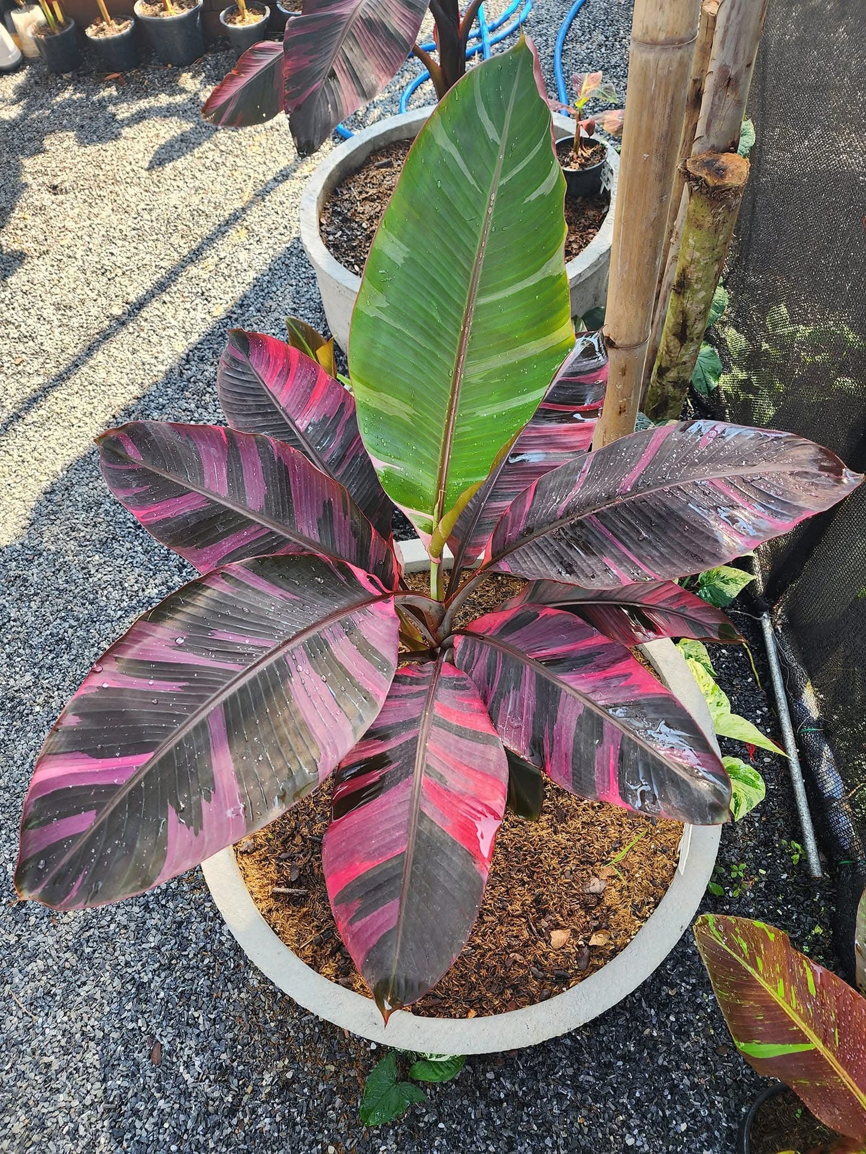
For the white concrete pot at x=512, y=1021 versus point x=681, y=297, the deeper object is point x=681, y=297.
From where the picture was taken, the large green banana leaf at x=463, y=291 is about 105.2 cm away.
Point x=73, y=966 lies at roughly 149.1 cm from the camera.
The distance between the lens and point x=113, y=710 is 86.9 cm.
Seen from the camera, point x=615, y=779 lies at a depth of 94.7 cm.
